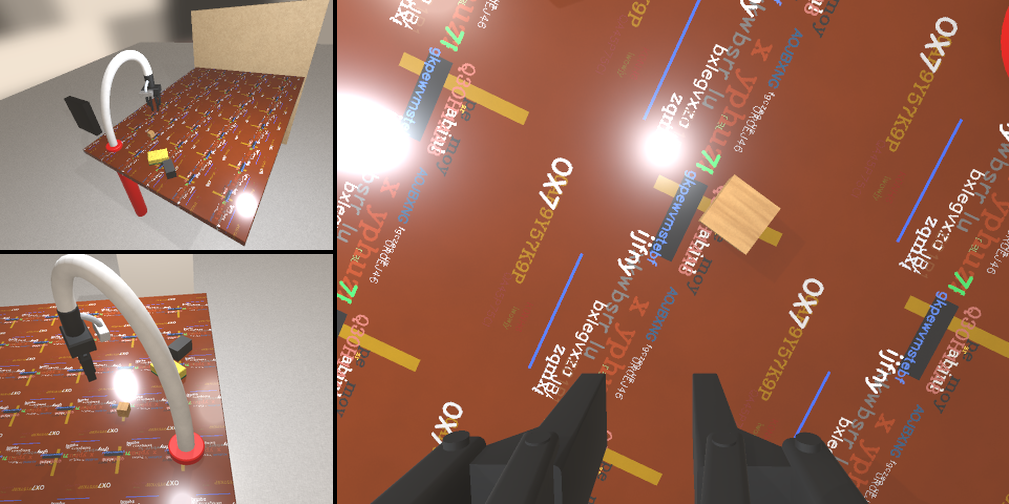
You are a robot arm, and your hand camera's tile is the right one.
- Give the 3D distance separating the block seen at (739, 214) and the spot at (589, 177). A rough figure will do. Reply in plain English.
- I'd say 90 mm.
- Can you measure the spot at (975, 67) to the spot at (983, 155)? A rough figure will do. Reply in plain English.
- Somewhere around 48 mm.
- Next, the distance between the spot at (613, 287) and the spot at (895, 414). A rough figure will do. Reply in plain English.
- My estimate is 183 mm.
- Not the pixel distance, the real one: how far is the spot at (890, 190) from the spot at (422, 122)? A rough figure will do. Reply in plain English.
- I'd say 270 mm.
- Find the depth of the block seen at (739, 214). A rough figure will do. Reply in plain English.
- Roughly 226 mm.
- What is the depth value of the spot at (589, 177)? A rough figure will do. Reply in plain English.
- Maybe 255 mm.
- For this image, determine the depth of the spot at (422, 122). A rough figure will do. Reply in plain English.
- Around 255 mm.
